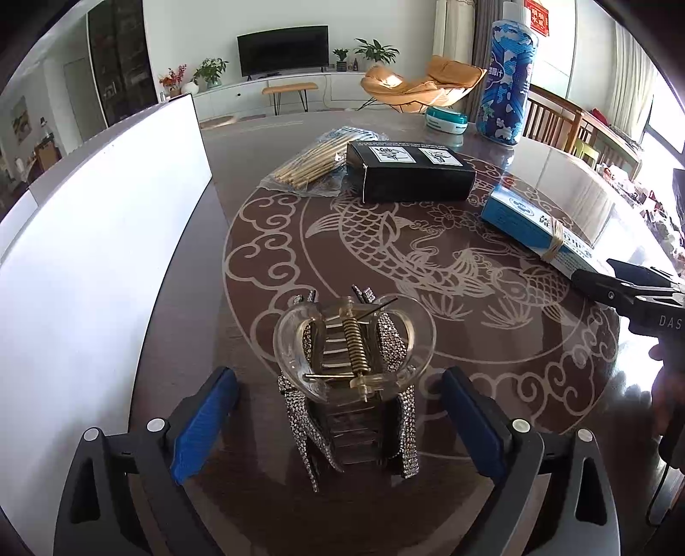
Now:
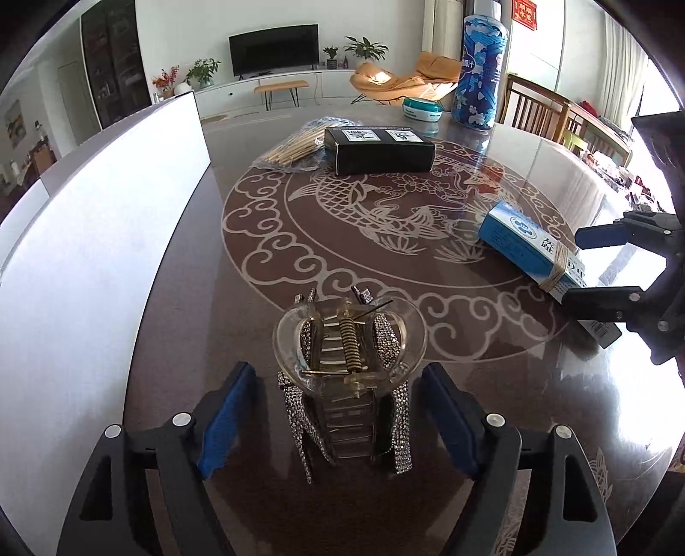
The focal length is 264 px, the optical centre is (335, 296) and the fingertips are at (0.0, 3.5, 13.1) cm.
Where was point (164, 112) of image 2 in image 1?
[161, 116]
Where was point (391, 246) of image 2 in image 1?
[434, 309]
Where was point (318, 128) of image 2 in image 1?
[338, 141]
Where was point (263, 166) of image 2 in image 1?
[274, 187]
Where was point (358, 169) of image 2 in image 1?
[387, 195]
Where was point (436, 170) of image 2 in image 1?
[473, 198]
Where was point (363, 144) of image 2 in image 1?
[397, 167]
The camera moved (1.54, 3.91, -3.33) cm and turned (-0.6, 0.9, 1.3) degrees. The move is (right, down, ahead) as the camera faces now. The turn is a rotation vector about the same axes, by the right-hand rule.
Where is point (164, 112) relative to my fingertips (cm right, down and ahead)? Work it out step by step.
Same point in image 1: (161, 116)
Lens distortion: too large to triangulate
Depth by eye ≈ 15.2 cm
Right of the camera ≈ -15.1 cm
Down from the camera ≈ -16.2 cm
Offset = (right, down, depth) − fingertips = (-15.1, -16.2, 15.2) − (0.0, 3.5, 13.1) = (-15.1, -19.7, 2.1) cm
Is that point where the fingertips would close? no
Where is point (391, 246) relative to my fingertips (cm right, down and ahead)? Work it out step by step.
Same point in image 1: (434, 309)
Lens distortion: small
Without the rotation = (434, 309) rotated by (0.6, -0.9, -1.3) degrees = (429, 304)
Shift in y = 304 − 246 = 58 px
Pixels from centre = 304 − 296 = 8 px
Depth = (focal length × move down − pixels from centre × move ahead) ÷ shift = (264 × 3.91 − 8 × (-3.33)) ÷ 58 = (1032.24 − (-26.64)) ÷ 58 = 1058.88 ÷ 58 = 18.3 cm
Right of the camera ≈ 4.0 cm
Down from the camera ≈ -3.6 cm
Offset = (right, down, depth) − fingertips = (4.0, -3.6, 18.3) − (0.0, 3.5, 13.1) = (4.0, -7.1, 5.2) cm
Is that point where the fingertips would close? no
